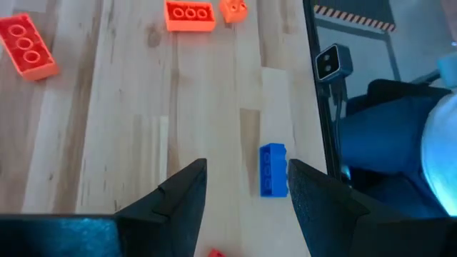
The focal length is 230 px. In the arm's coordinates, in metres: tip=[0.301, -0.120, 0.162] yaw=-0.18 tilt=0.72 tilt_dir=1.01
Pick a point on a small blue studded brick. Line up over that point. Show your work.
Small blue studded brick: pixel (271, 169)
Going straight down, the gripper lands at: (192, 190)
Offset right in the image ≈ 0.089 m
Offset up in the image ≈ 0.025 m
Image right, in the arm's axes = (cos(yaw), sin(yaw)) = (cos(-0.18), sin(-0.18)) = (0.984, -0.179)
Image up, in the arm's axes = (-sin(yaw), cos(yaw)) = (0.179, 0.984)
Move = offset right × image right + offset up × image up = 0.089 × (0.984, -0.179) + 0.025 × (0.179, 0.984) = (0.092, 0.009) m
New position = tip + move = (0.301, -0.120) + (0.092, 0.009) = (0.393, -0.111) m
Distance to move = √(0.092² + 0.009²) = 0.092 m
Lined up before moving (within 0.02 m)? 0.092 ≥ 0.02, so no
